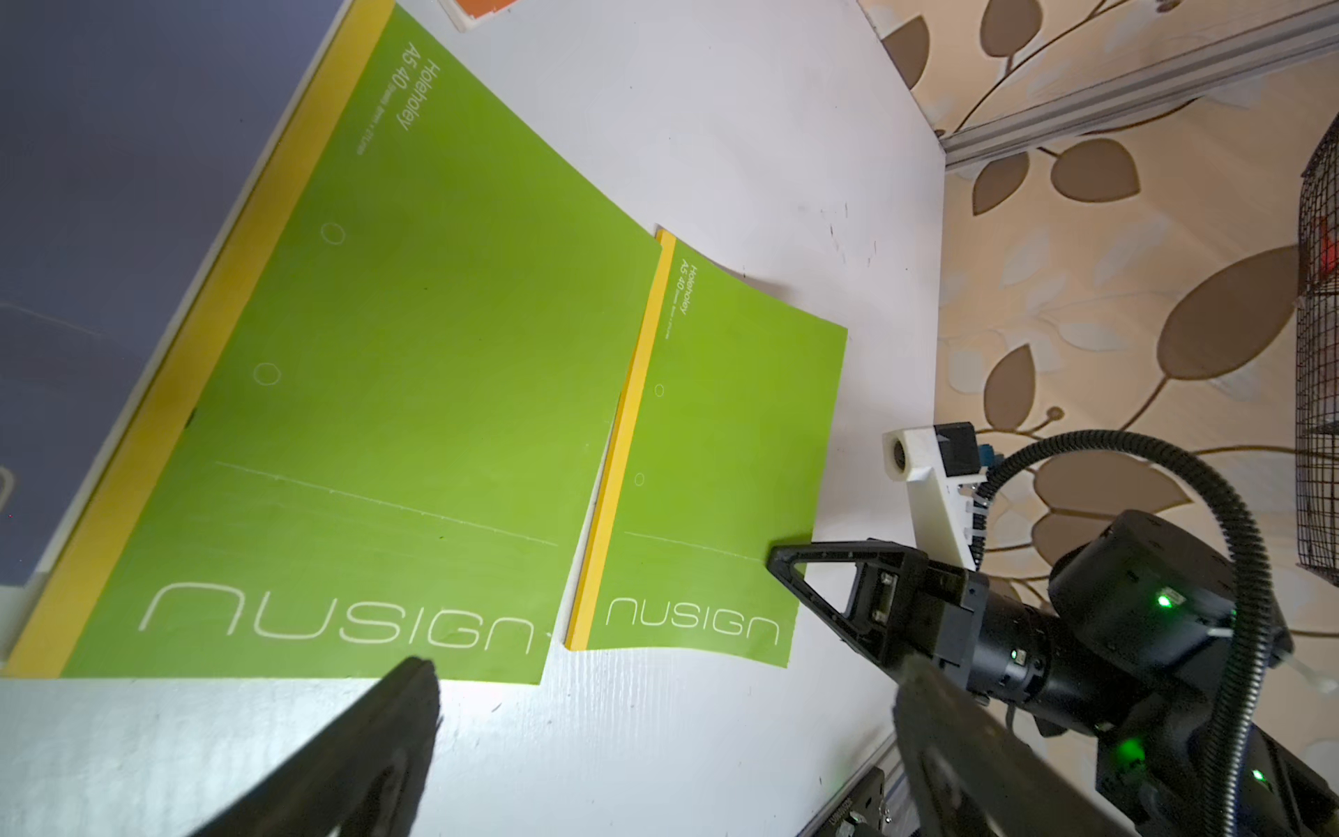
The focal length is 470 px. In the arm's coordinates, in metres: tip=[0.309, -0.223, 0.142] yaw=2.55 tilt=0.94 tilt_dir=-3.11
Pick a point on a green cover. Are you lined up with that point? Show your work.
Green cover: pixel (379, 478)
Spot straight below the gripper: (428, 563)
Gap right in the image ≈ -0.017 m
Gap up in the image ≈ 0.032 m
Image right, in the arm's axes = (cos(yaw), sin(yaw)) = (cos(2.55), sin(2.55)) = (-0.830, 0.558)
Image up, in the arm's axes = (-sin(yaw), cos(yaw)) = (-0.558, -0.830)
Move = gap right * image right + gap up * image up = -0.017 * (-0.830, 0.558) + 0.032 * (-0.558, -0.830) = (-0.004, -0.036) m
Goal = tip + move = (0.309, -0.223) + (-0.004, -0.036) = (0.305, -0.259) m
Length of the move = sqrt((-0.004)^2 + (-0.036)^2) = 0.036 m
Lined up (within 0.02 m)? 0.036 >= 0.02, so no
